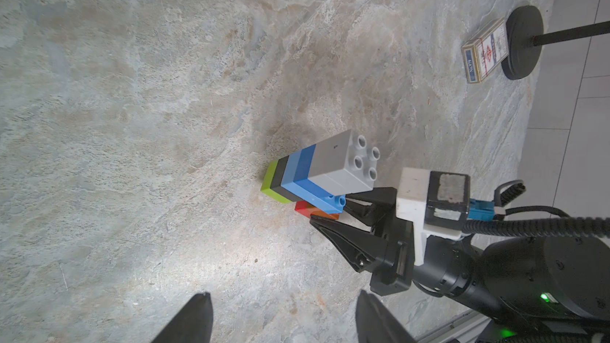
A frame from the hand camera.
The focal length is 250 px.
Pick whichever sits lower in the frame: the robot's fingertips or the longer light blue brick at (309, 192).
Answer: the robot's fingertips
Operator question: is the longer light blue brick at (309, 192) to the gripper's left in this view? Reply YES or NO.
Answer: NO
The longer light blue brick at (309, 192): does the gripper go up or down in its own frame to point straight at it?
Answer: down
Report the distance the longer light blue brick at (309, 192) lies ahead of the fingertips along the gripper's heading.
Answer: 12.1cm
